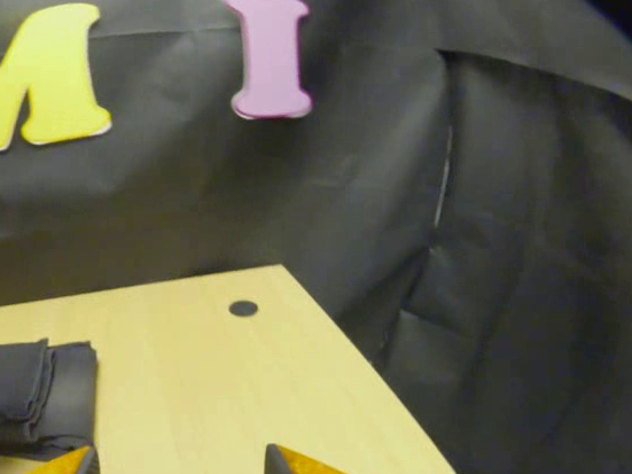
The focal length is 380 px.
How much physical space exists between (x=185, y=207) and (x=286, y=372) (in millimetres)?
378

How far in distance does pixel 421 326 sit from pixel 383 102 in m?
0.608

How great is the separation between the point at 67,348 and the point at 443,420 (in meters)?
0.932

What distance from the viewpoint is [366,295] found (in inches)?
35.33

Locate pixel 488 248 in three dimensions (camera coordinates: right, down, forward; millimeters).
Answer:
(387, 8, 756)

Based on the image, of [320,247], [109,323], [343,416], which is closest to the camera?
[343,416]

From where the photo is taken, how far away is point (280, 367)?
50.9 centimetres

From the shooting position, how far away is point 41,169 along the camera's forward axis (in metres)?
0.497

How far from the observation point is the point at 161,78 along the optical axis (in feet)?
1.741

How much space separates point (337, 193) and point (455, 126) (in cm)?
33.9

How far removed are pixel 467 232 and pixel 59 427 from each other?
86.2cm

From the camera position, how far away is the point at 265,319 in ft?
2.032

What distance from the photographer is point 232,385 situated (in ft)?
1.523

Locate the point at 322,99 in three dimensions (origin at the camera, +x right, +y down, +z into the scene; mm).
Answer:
(33, -288, 649)

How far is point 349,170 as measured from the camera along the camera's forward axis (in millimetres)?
734

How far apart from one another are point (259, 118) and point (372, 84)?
24.5 centimetres

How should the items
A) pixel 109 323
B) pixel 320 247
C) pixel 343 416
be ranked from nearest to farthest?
pixel 343 416, pixel 109 323, pixel 320 247

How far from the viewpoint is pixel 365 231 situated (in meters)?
0.812

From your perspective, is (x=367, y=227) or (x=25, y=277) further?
(x=367, y=227)

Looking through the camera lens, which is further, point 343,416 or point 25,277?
point 25,277

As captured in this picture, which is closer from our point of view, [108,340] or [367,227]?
[108,340]

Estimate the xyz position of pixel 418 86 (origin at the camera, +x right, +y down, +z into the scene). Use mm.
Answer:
(243, -359, 706)

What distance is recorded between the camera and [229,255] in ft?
2.396
